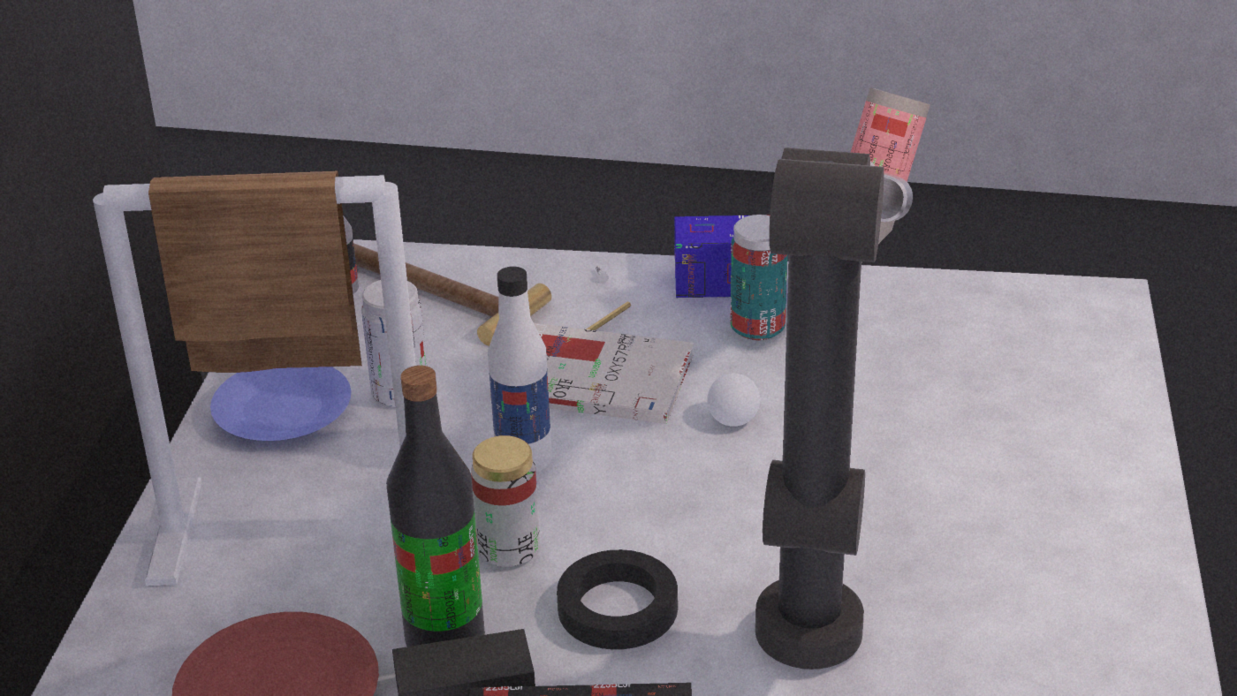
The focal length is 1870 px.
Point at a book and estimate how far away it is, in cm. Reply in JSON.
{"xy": [613, 373], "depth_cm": 209.8}
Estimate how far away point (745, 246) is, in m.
2.105
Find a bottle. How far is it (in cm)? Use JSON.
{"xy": [519, 370], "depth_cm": 190.0}
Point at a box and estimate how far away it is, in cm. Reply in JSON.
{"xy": [464, 665], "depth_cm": 168.9}
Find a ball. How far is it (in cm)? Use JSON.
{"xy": [733, 399], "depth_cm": 200.0}
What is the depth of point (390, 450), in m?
2.015
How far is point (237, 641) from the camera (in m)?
1.756
